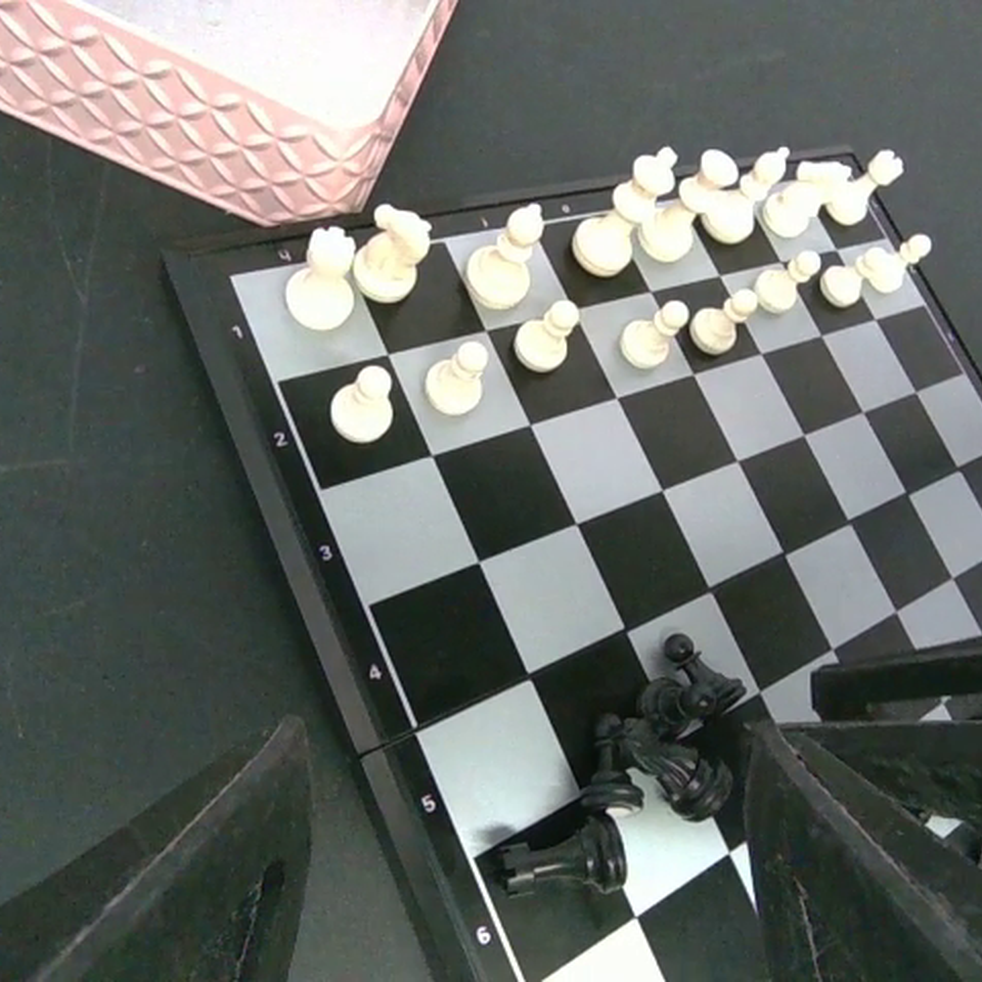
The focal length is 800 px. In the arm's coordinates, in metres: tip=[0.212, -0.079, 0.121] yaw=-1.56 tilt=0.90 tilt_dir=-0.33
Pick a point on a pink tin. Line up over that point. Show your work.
Pink tin: pixel (264, 107)
Where the gripper would land: (361, 793)
Error right in the picture ≈ -0.046 m
Error up in the picture ≈ 0.160 m
Picture right, in the arm's axes = (cos(yaw), sin(yaw)) = (cos(-1.56), sin(-1.56)) = (0.011, -1.000)
Picture up, in the arm's axes = (-sin(yaw), cos(yaw)) = (1.000, 0.011)
Move = error right × picture right + error up × picture up = -0.046 × (0.011, -1.000) + 0.160 × (1.000, 0.011) = (0.159, 0.048) m
Goal = tip + move = (0.212, -0.079) + (0.159, 0.048) = (0.371, -0.031) m
Distance to move = √(0.159² + 0.048²) = 0.166 m
Lined up to begin with (within 0.02 m)? 0.166 ≥ 0.02, so no
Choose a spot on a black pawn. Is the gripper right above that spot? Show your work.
Black pawn: pixel (592, 858)
Where the gripper would land: (361, 793)
Error right in the picture ≈ 0.051 m
Error up in the picture ≈ -0.013 m
Picture right, in the arm's axes = (cos(yaw), sin(yaw)) = (cos(-1.56), sin(-1.56)) = (0.011, -1.000)
Picture up, in the arm's axes = (-sin(yaw), cos(yaw)) = (1.000, 0.011)
Move = error right × picture right + error up × picture up = 0.051 × (0.011, -1.000) + (-0.013) × (1.000, 0.011) = (-0.012, -0.051) m
Goal = tip + move = (0.212, -0.079) + (-0.012, -0.051) = (0.200, -0.130) m
Distance to move = √((-0.012)² + (-0.051)²) = 0.052 m
Lined up (within 0.02 m)? 0.052 ≥ 0.02, so no
